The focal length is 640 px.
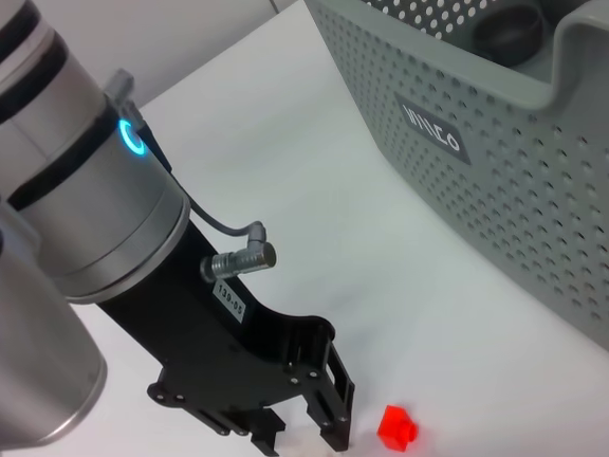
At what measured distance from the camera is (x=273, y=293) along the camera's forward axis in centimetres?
41.5

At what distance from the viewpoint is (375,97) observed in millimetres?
349

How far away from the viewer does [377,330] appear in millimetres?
356

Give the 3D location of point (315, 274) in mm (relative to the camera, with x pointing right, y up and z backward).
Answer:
(7, -29, -408)

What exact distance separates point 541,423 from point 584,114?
0.519 feet

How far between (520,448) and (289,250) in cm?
20.5

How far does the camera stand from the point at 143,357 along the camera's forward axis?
432 millimetres

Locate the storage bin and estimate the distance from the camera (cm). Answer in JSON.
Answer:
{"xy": [528, 159], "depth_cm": 22.7}

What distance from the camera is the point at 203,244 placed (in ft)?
0.760

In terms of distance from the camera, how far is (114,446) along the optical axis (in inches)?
15.33

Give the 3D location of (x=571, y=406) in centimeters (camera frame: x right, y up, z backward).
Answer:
(11.8, -7.9, -28.1)

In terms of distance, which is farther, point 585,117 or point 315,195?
point 315,195

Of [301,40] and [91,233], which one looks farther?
[301,40]

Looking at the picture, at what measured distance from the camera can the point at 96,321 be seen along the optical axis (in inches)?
18.95

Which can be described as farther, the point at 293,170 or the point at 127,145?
the point at 293,170

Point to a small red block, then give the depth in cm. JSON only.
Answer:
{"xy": [397, 426], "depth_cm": 29.8}

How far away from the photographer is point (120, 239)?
200 millimetres

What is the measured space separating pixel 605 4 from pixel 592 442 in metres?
0.193

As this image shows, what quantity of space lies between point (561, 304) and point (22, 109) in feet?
0.762
